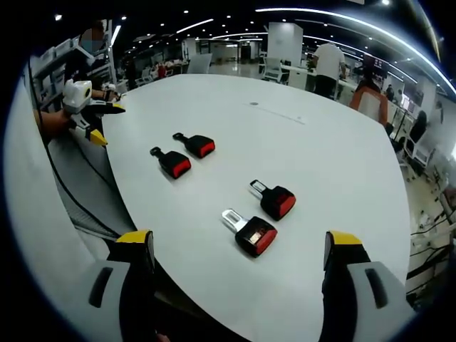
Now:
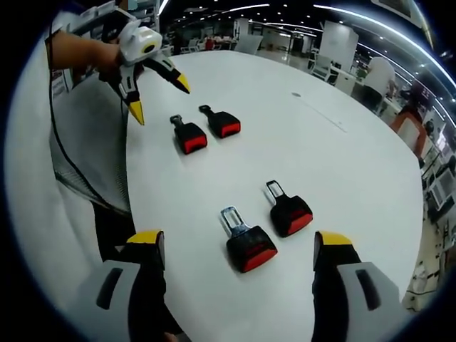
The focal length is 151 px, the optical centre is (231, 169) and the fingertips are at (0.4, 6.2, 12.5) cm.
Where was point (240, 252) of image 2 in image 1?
[248, 241]
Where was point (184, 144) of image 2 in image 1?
[172, 170]
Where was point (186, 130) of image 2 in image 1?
[169, 158]
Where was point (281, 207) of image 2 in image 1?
[267, 198]
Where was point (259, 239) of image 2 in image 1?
[261, 226]
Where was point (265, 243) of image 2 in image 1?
[266, 228]
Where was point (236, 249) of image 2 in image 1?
[244, 240]
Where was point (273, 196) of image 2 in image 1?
[259, 191]
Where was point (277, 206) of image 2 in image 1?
[264, 198]
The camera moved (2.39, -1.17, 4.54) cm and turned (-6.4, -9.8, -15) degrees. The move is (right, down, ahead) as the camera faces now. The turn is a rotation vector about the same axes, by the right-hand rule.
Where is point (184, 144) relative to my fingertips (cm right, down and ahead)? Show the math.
Match in image 1: (172, 170)
Lens distortion: small
Without the rotation = (172, 170) rotated by (6.4, 9.8, 15) degrees = (203, 142)
Parallax in x = 203 - 184 = 19 px
Pixels from centre = 203 - 231 = -28 px
Depth = (focal length * move right - pixels from centre * move ahead) / parallax = (151 * 2.39 - (-28) * 4.54) / 19 = (360.89 - (-127.12)) / 19 = 488.01 / 19 = 25.7 cm
Right of the camera: about -8.4 cm
Down from the camera: about -4.6 cm
From the fingertips = (right, down, depth) - fingertips = (-8.4, -4.6, 25.7) - (0.4, 6.2, 12.5) = (-8.8, -10.8, 13.2) cm
Would the fingertips close on that exact spot? no
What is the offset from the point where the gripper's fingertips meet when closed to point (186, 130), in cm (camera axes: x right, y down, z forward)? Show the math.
Match in image 1: (169, 158)
Lens distortion: small
Without the rotation = (169, 158) rotated by (6.4, 9.8, 15) degrees = (203, 130)
Parallax in x = 203 - 186 = 17 px
Pixels from centre = 203 - 231 = -28 px
Depth = (focal length * move right - pixels from centre * move ahead) / parallax = (151 * 2.39 - (-28) * 4.54) / 17 = (360.89 - (-127.12)) / 17 = 488.01 / 17 = 28.7 cm
Right of the camera: about -9.1 cm
Down from the camera: about -8.0 cm
From the fingertips = (right, down, depth) - fingertips = (-9.1, -8.0, 28.7) - (0.4, 6.2, 12.5) = (-9.5, -14.2, 16.2) cm
Would the fingertips close on that exact spot? no
